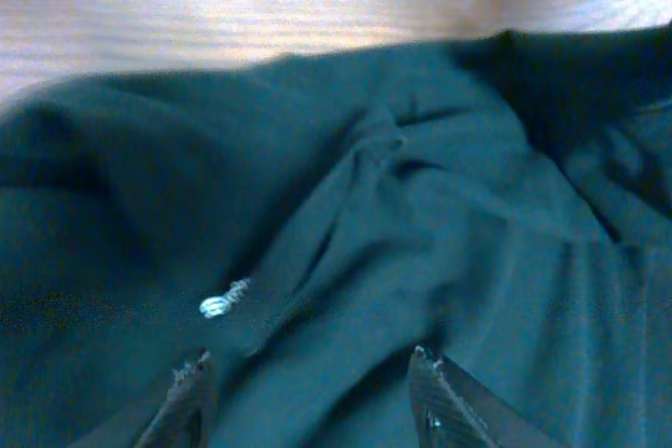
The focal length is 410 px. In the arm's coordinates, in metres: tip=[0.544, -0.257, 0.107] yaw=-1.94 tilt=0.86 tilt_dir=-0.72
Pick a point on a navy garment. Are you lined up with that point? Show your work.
Navy garment: pixel (443, 188)
Where the gripper would land, going straight down: (224, 365)
Error right in the picture ~ 0.135 m
Error up in the picture ~ 0.112 m
Picture right, in the arm's axes = (cos(yaw), sin(yaw)) = (cos(-1.94), sin(-1.94)) = (-0.361, -0.933)
Picture up, in the arm's axes = (-sin(yaw), cos(yaw)) = (0.933, -0.361)
Move = error right * picture right + error up * picture up = 0.135 * (-0.361, -0.933) + 0.112 * (0.933, -0.361) = (0.056, -0.166) m
New position = tip + move = (0.544, -0.257) + (0.056, -0.166) = (0.600, -0.423) m
Length of the move = sqrt(0.056**2 + (-0.166)**2) = 0.175 m
Lined up (within 0.02 m)? 0.175 >= 0.02, so no
